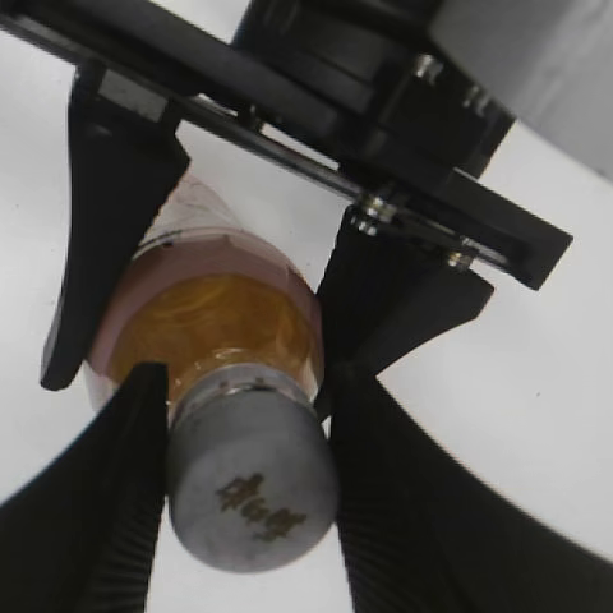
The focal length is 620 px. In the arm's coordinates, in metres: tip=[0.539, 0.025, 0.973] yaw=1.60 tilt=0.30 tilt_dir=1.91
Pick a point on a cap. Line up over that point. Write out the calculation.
Cap: at (253, 485)
Spot straight below the gripper: (252, 414)
Gap right in the picture: about -0.006 m
Gap up in the picture: about -0.001 m
Picture right, in the arm's axes = (cos(yaw), sin(yaw)) = (cos(1.60), sin(1.60)) = (-0.029, 1.000)
Picture up, in the arm's axes = (-sin(yaw), cos(yaw)) = (-1.000, -0.029)
Move = gap right * picture right + gap up * picture up = -0.006 * (-0.029, 1.000) + (-0.001) * (-1.000, -0.029) = (0.001, -0.006) m
Target = tip + move = (0.539, 0.025) + (0.001, -0.006) = (0.540, 0.019) m
Distance to move = sqrt(0.001^2 + (-0.006)^2) = 0.006 m
Already lined up (within 0.02 m)? 0.006 < 0.02, so yes
